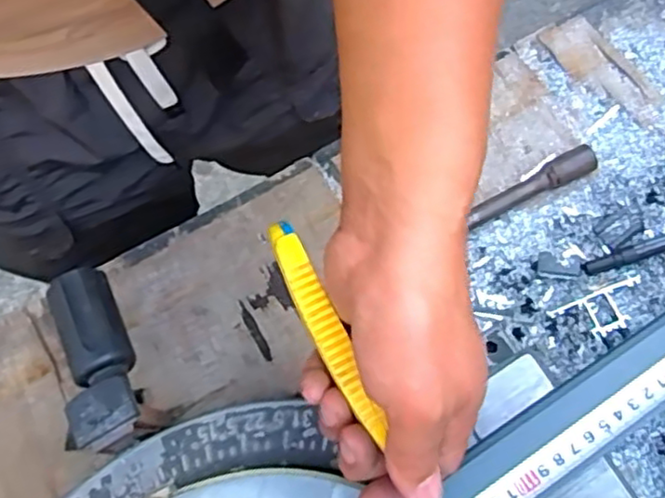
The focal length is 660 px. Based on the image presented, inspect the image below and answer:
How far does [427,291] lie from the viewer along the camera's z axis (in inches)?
10.82

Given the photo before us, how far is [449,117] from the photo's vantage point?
0.281 metres

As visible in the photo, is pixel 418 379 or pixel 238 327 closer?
pixel 418 379

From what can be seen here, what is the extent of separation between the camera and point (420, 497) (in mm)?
318

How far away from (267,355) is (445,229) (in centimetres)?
25.5

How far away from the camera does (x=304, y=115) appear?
63.7cm

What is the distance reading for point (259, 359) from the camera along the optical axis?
0.500 m

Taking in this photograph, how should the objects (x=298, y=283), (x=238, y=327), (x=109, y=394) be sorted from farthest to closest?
(x=238, y=327) → (x=109, y=394) → (x=298, y=283)

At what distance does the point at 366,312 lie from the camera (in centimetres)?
28.2

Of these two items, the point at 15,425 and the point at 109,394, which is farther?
the point at 15,425

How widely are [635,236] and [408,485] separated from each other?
289 millimetres

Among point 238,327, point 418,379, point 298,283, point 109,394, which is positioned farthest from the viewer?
point 238,327

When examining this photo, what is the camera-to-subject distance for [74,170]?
1.906 feet

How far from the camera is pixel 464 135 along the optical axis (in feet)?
0.922

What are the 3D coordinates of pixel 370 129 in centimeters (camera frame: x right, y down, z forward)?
(1.9, -5.4, 29.1)

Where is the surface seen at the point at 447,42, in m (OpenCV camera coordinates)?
(0.052, -0.092, 0.278)

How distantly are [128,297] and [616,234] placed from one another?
37.8cm

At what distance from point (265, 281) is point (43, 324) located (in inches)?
6.47

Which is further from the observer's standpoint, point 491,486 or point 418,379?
point 491,486

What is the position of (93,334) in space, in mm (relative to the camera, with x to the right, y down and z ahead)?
(-150, 53, 472)

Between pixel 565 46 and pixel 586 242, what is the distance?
188 mm

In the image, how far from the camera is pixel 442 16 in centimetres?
27.6

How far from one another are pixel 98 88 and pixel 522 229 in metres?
0.336
